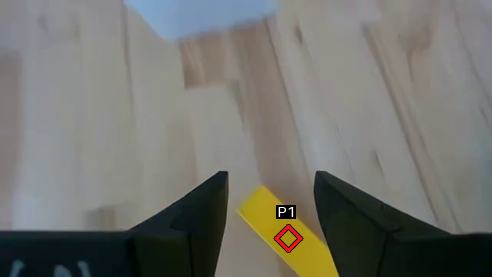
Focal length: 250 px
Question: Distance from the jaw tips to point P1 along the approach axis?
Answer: Around 3.1 cm forward.

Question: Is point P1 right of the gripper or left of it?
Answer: Right, that's it.

